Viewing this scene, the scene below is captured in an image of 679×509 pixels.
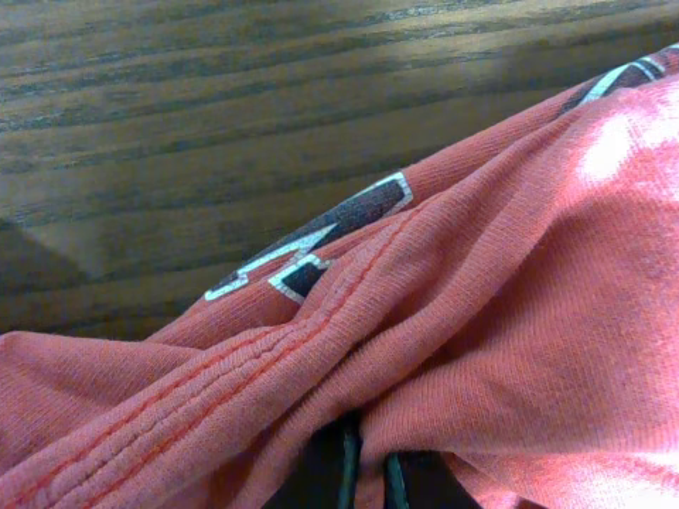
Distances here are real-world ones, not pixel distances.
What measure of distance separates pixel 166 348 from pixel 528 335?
6.2cm

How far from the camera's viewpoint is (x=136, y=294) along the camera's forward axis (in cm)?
9.7

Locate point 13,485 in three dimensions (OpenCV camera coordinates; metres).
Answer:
(-0.051, 0.037, 0.075)

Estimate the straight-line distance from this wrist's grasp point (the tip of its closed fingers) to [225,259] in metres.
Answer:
0.04

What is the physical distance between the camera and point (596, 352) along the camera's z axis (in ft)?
0.21

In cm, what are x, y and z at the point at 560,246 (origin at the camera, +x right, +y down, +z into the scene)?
(3.4, -0.1, 6.9)

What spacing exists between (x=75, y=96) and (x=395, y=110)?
2.53 inches

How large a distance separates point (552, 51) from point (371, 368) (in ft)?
0.27

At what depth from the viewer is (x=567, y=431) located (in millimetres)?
65

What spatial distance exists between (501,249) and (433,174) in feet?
0.08

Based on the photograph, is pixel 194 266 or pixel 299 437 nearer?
pixel 299 437

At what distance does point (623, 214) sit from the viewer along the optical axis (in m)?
0.07

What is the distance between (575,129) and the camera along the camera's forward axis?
0.234 feet

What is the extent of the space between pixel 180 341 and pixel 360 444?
0.125ft

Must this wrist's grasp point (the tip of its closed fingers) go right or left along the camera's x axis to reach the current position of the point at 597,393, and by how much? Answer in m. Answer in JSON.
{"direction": "right", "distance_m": 0.032}

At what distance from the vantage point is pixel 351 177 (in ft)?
0.32

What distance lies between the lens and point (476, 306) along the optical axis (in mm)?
71

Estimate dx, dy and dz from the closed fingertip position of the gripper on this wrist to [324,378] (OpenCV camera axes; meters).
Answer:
(-0.008, -0.014, -0.020)

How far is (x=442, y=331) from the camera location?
72 mm

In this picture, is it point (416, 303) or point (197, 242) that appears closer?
point (416, 303)

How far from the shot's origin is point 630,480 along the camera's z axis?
75mm

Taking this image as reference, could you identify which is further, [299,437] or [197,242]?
[197,242]

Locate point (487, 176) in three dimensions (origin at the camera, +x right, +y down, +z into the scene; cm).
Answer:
(2.5, -1.3, 7.7)
